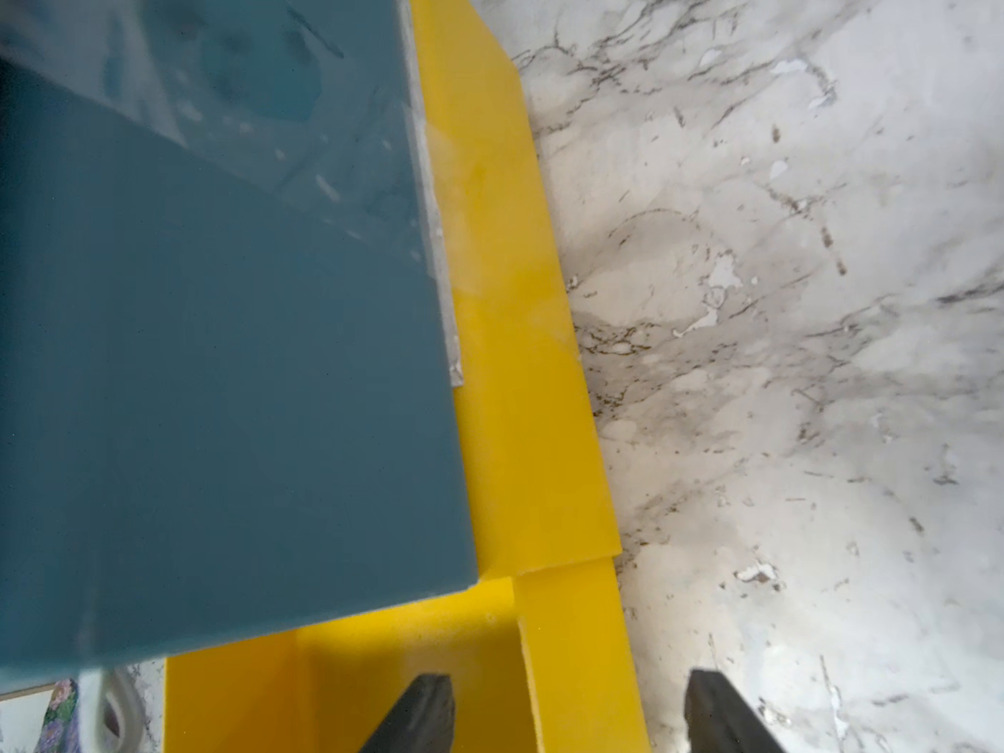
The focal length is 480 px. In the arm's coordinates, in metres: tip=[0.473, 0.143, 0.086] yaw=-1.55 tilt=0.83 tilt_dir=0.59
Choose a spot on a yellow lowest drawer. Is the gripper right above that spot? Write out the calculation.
Yellow lowest drawer: at (279, 703)
Going straight down, the gripper lands at: (673, 640)
Error right in the image ≈ -0.185 m
Error up in the image ≈ -0.043 m
Image right, in the arm's axes = (cos(yaw), sin(yaw)) = (cos(-1.55), sin(-1.55)) = (0.021, -1.000)
Image up, in the arm's axes = (-sin(yaw), cos(yaw)) = (1.000, 0.021)
Move = error right * image right + error up * image up = -0.185 * (0.021, -1.000) + (-0.043) * (1.000, 0.021) = (-0.047, 0.184) m
Target = tip + move = (0.473, 0.143) + (-0.047, 0.184) = (0.426, 0.327) m
Length of the move = sqrt((-0.047)^2 + 0.184^2) = 0.190 m
Lined up (within 0.02 m)? 0.190 >= 0.02, so no
